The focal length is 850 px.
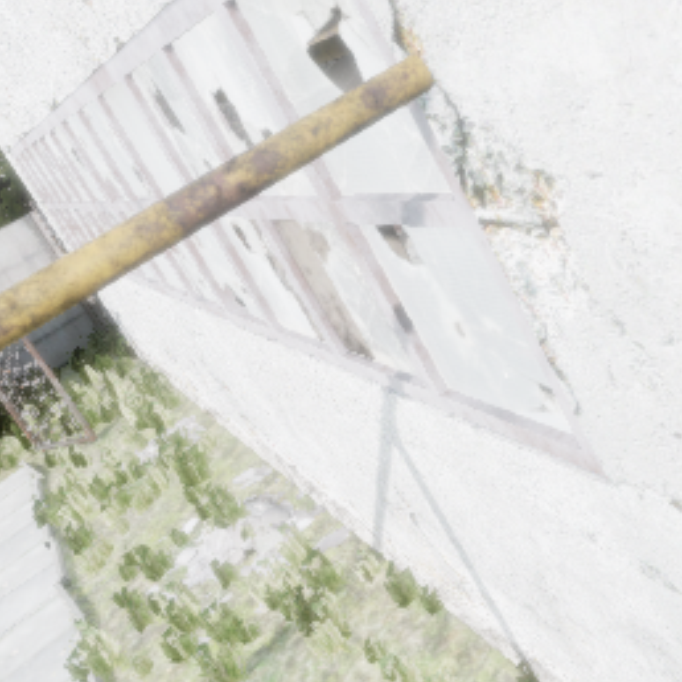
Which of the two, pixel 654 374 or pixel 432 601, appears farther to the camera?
pixel 432 601

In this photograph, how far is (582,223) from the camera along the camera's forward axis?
2415 millimetres

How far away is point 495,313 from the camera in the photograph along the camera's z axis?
11.8 meters

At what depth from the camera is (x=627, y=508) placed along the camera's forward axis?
11.0ft

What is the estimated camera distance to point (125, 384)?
60.7 feet

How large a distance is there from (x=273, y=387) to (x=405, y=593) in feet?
7.15

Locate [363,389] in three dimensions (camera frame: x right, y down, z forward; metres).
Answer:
(0.17, 0.29, 5.58)

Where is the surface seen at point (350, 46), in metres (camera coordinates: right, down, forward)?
(0.06, -1.64, 4.52)

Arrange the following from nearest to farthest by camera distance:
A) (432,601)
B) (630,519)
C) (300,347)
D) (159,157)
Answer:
(630,519) → (300,347) → (432,601) → (159,157)

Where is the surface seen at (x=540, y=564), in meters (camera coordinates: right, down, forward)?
(1.10, 1.18, 4.69)

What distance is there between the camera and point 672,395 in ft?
8.47

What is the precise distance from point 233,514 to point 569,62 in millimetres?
8842

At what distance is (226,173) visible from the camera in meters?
2.42

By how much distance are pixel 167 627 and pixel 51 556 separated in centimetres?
387

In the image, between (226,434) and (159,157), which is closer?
(226,434)

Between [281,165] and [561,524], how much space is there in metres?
2.44

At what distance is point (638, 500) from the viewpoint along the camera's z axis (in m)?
3.23

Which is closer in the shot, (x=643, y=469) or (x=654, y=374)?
(x=654, y=374)

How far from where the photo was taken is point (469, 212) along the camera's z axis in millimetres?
3034

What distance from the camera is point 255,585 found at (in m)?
8.91

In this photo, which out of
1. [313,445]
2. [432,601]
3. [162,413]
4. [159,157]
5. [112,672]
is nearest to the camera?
[432,601]

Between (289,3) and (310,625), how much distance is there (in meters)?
14.3

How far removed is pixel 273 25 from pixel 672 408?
18.9m
